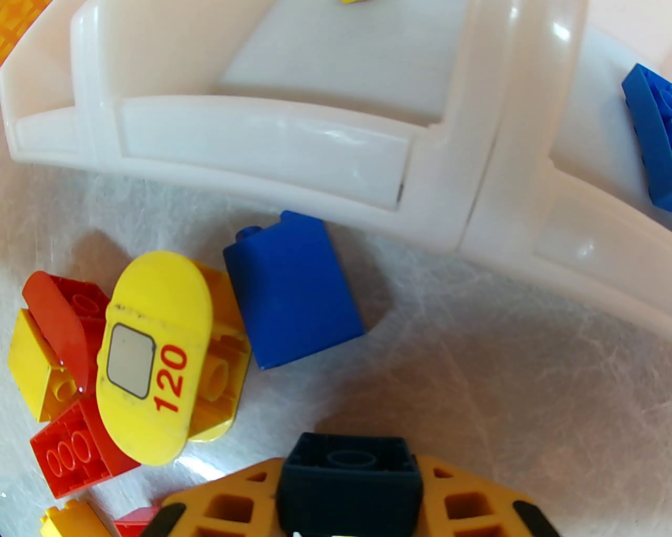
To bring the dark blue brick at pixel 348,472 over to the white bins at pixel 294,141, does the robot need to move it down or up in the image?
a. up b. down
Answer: a.
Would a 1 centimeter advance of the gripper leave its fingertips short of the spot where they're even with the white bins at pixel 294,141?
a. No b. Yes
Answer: b.
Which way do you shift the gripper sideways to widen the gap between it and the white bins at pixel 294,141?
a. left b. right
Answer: b.
